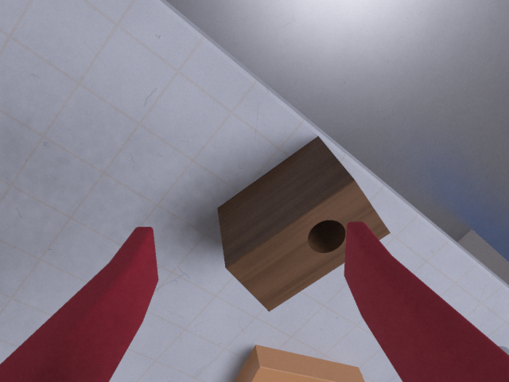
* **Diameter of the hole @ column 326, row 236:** 0.02 m
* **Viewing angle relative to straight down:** 28 degrees
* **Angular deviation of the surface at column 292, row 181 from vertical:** 0 degrees
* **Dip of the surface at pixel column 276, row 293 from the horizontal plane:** 0 degrees
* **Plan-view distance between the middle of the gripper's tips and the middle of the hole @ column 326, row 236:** 0.04 m
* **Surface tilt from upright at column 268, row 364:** 1 degree
